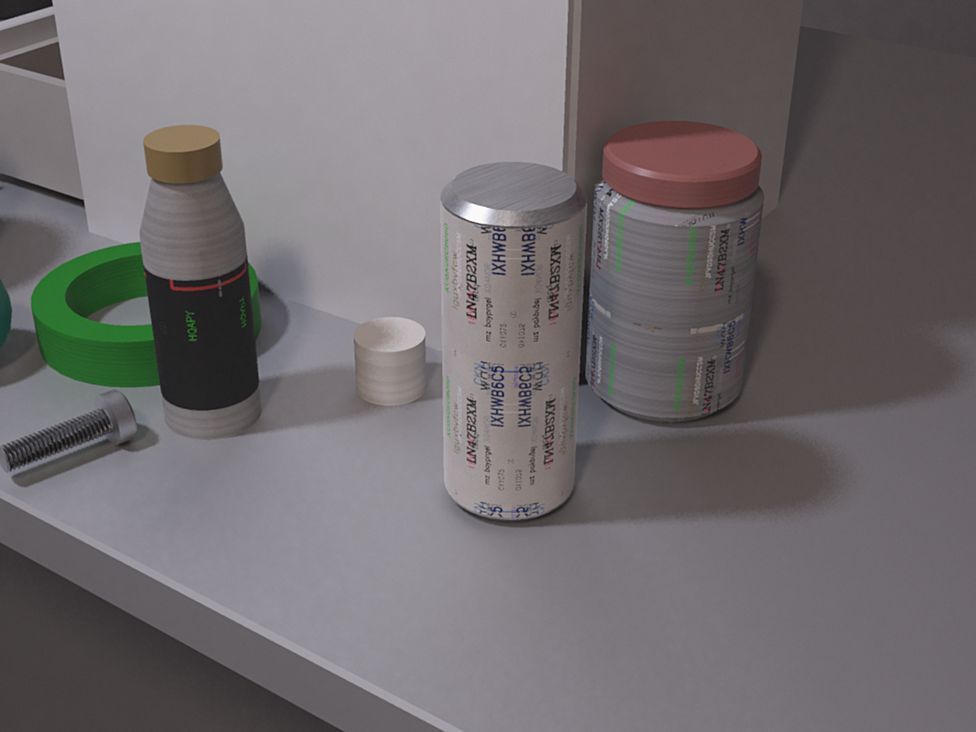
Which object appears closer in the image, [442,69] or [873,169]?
[442,69]

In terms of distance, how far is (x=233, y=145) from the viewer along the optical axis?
2.200ft

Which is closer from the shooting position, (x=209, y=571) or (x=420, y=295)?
(x=209, y=571)

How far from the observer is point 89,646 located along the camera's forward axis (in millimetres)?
1695

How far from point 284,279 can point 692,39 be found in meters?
0.23

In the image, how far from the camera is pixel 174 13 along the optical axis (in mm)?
654

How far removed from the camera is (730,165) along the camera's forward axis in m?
0.55

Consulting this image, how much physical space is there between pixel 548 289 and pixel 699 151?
0.12 meters

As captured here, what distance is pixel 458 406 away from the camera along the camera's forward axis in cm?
51.4

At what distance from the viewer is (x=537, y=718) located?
444 millimetres

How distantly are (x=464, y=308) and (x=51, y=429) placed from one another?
19.3 centimetres

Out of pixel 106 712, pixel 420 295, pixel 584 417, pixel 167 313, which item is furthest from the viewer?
pixel 106 712

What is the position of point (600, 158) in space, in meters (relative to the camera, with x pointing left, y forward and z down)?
(-0.049, 0.586, -0.090)

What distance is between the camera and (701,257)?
551 mm

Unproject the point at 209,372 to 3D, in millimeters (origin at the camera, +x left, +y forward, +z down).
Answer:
(117, 568, 3)

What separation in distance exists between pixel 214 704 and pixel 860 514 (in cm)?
121.9

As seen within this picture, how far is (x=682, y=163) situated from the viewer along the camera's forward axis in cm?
54.8
